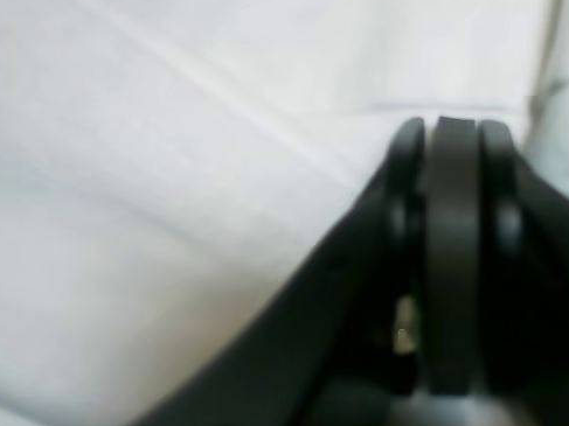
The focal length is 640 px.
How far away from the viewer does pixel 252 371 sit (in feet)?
0.227

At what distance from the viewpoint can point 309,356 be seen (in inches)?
2.75

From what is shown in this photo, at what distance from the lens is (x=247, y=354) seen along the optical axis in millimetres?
72

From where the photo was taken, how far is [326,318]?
7.5 cm

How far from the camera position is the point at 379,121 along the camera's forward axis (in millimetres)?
128

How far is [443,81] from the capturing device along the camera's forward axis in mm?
126

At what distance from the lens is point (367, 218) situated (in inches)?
3.59

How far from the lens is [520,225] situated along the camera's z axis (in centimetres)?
8.6
